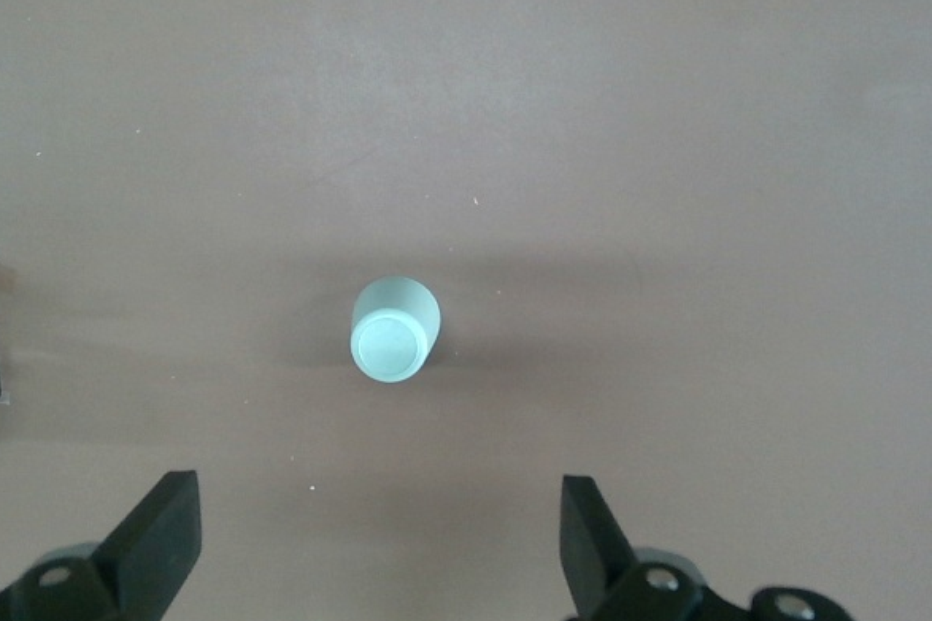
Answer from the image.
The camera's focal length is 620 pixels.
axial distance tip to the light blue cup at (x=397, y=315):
11.3 inches
